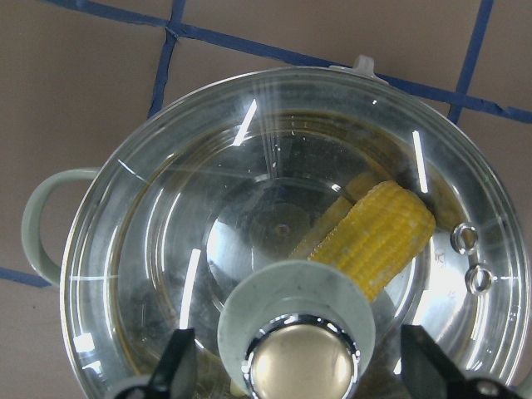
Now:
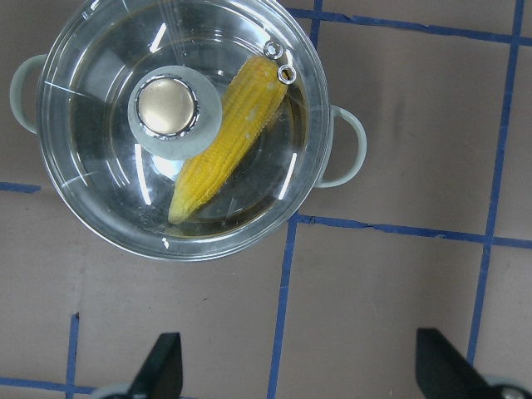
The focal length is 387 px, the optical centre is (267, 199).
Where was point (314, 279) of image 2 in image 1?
out of view
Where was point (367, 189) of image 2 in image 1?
hidden
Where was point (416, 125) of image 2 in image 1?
out of view
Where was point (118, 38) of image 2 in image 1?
[197, 150]
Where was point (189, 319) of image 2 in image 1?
out of view
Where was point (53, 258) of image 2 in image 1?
[63, 372]
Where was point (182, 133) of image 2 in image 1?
out of view
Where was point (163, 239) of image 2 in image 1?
out of view
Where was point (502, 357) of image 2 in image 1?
out of view
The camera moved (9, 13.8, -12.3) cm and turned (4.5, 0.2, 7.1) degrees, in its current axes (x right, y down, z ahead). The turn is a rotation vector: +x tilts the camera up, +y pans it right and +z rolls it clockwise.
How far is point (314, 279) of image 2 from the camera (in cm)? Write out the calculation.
Same point in image 1: out of view, so can't triangulate
Estimated depth ≈ 46.6 cm
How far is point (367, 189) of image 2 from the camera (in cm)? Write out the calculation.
Same point in image 1: hidden, so can't triangulate
Estimated depth ≈ 46.1 cm
